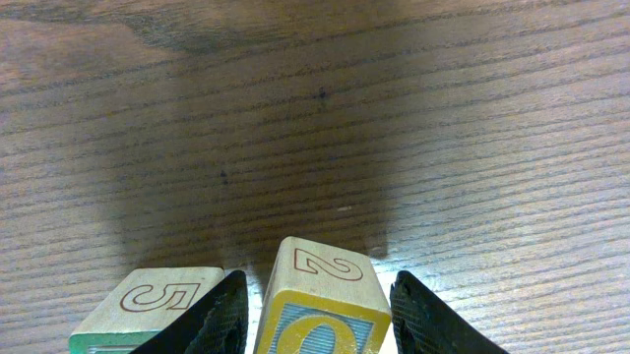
How close are the fingertips to the block @ (327, 314), distance-wise? Reply in plain English.

The block @ (327, 314) is 1.7 cm away.

